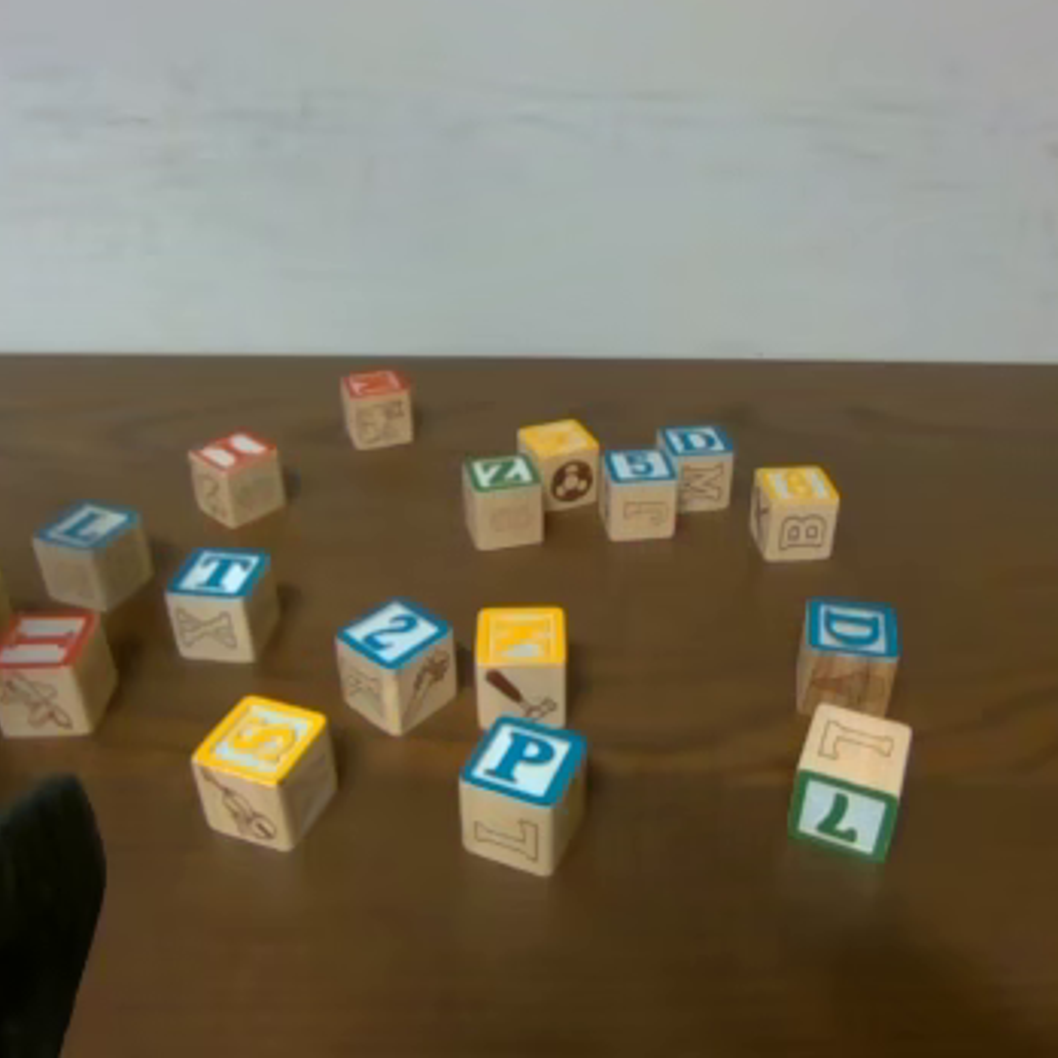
* **the yellow-faced cube at 791,509 measured width:** 0.037m
* **the patterned cube at 393,646 z-depth:** 0.334m
* **the patterned cube at 393,646 breadth:** 0.045m
* **depth to the yellow-faced cube at 791,509:** 0.427m
* **the patterned cube at 393,646 → the yellow-faced cube at 791,509 length:** 0.185m
